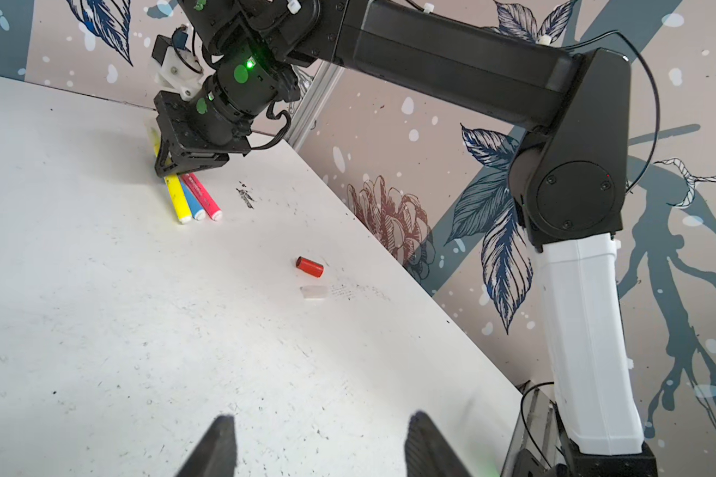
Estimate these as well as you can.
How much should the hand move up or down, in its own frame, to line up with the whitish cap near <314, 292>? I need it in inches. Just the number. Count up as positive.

-8.5

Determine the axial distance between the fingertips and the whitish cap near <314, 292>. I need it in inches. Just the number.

13.4

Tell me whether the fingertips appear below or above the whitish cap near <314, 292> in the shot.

below

